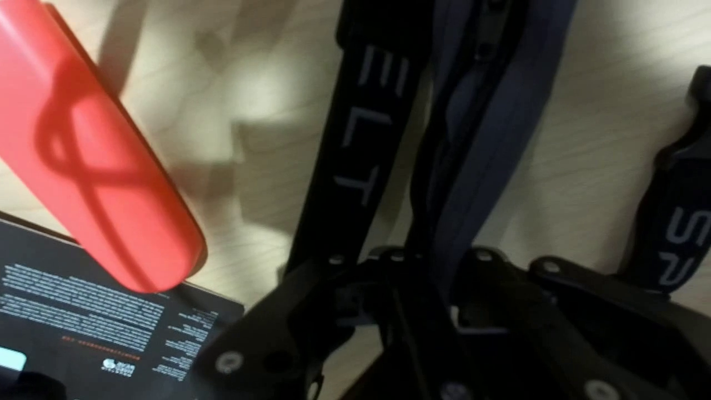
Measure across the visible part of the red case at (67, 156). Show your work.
Actual size ~ 4.2 cm
Edge pixels: (26, 185), (127, 115)
Size in pixels = sqrt((127 - 26)**2 + (185 - 115)**2) = 123 px
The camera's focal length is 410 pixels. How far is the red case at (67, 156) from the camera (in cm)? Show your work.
Distance = focal length * actual size / size in pixels = 410 * 4.2 / 123 = 14.0 cm
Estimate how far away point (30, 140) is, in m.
0.14
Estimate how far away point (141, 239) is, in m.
0.16
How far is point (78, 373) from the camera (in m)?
0.19
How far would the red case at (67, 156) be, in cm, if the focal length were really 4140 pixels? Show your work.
Distance = focal length * actual size / size in pixels = 4140 * 4.2 / 123 = 141.4 cm
